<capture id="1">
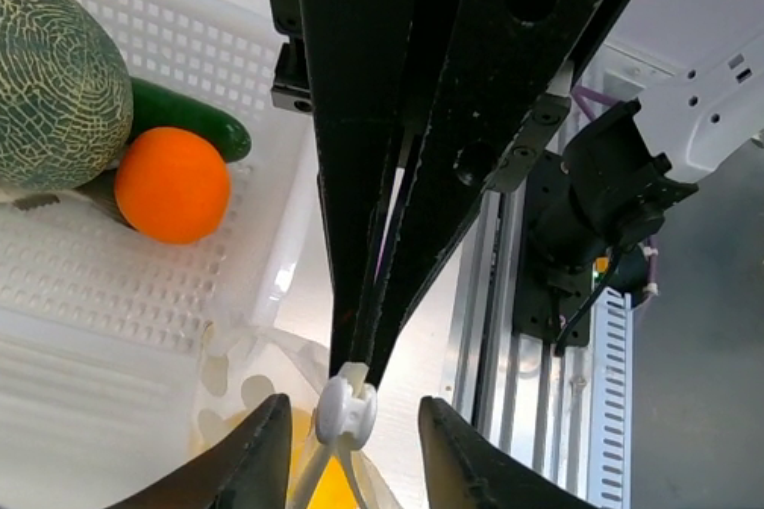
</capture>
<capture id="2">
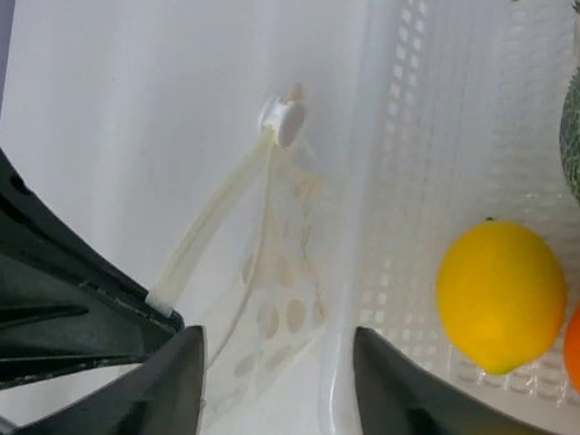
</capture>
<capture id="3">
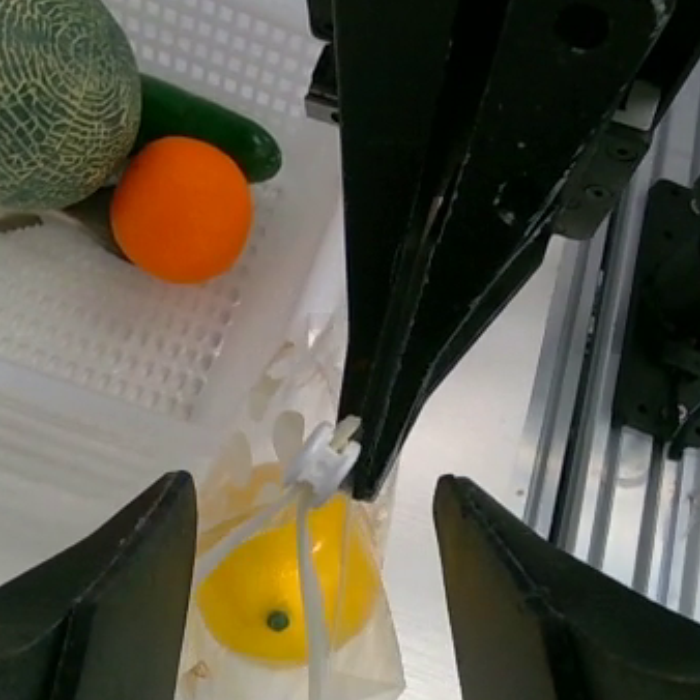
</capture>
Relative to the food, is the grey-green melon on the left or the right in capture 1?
Left.
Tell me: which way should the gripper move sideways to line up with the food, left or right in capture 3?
Left.
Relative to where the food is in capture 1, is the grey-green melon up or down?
Up.
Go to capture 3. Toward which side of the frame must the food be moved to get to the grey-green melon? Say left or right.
Left.
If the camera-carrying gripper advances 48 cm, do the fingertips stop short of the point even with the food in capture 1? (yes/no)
No.
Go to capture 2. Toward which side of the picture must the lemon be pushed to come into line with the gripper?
Left.
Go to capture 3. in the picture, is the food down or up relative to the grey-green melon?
Down.
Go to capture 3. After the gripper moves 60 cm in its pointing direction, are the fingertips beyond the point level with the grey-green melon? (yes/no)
Yes.
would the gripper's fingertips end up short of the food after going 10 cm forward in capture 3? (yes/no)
Yes.
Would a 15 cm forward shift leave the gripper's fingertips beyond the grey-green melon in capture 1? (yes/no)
No.
